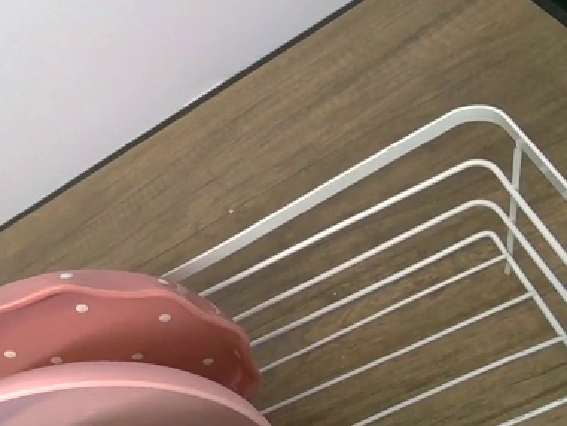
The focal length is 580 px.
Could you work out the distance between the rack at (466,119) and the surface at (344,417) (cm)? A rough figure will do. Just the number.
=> 19
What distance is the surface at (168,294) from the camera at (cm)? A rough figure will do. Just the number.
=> 27
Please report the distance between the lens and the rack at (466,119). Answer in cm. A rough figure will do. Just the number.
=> 32
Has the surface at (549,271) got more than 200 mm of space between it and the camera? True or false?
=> True.
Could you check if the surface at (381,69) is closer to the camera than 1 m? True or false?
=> True.
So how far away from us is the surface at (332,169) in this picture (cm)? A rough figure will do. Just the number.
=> 49
